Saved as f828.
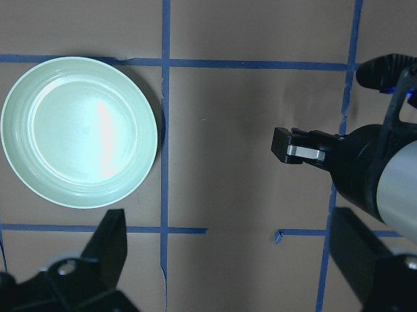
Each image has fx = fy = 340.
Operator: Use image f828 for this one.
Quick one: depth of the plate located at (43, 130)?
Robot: It's roughly 44.3 centimetres from the lens.
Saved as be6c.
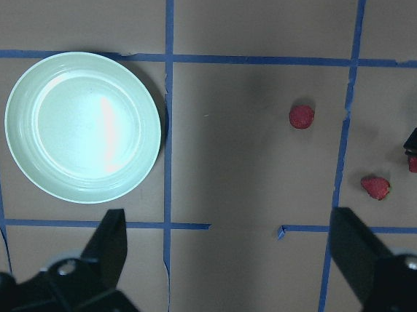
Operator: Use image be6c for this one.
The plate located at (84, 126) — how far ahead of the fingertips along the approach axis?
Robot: Roughly 28.8 centimetres.
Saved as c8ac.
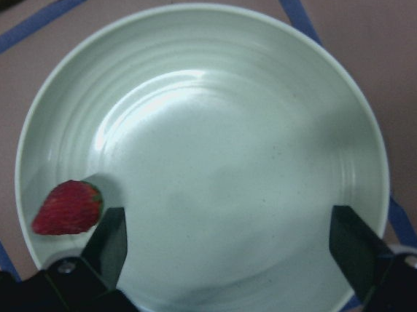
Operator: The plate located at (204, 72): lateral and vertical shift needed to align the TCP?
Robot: That's 1.2 centimetres to the left and 6.6 centimetres up.
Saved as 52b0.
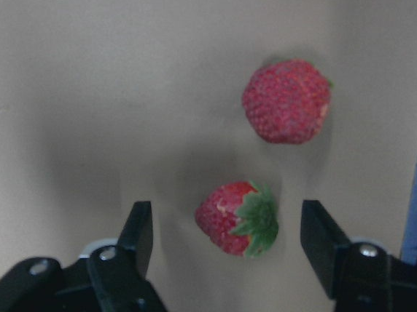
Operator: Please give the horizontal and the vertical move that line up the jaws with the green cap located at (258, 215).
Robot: Translate 1.1 centimetres to the right and 1.2 centimetres up.
